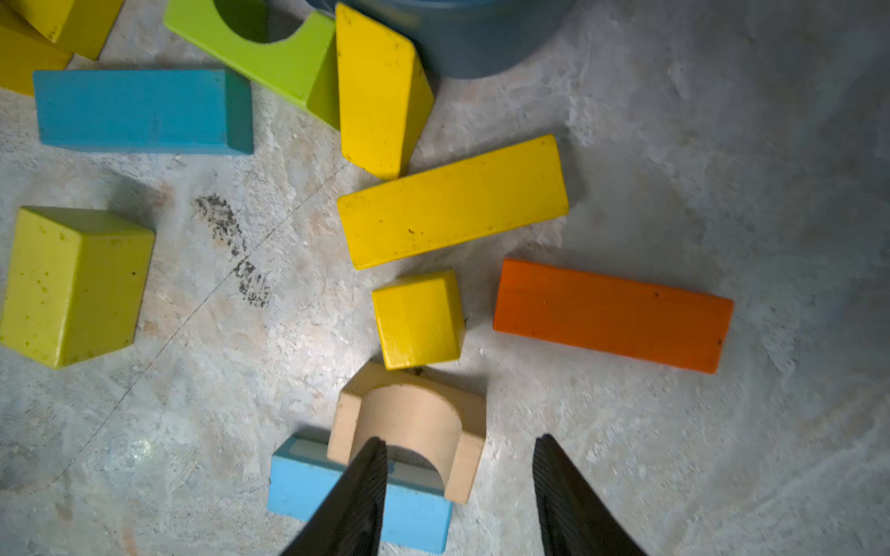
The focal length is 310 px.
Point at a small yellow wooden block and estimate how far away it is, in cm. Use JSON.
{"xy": [418, 311], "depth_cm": 11.7}
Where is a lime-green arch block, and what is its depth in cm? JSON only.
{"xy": [292, 64], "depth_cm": 11.1}
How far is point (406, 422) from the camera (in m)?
0.142
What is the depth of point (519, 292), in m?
0.127
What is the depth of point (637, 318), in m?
0.124
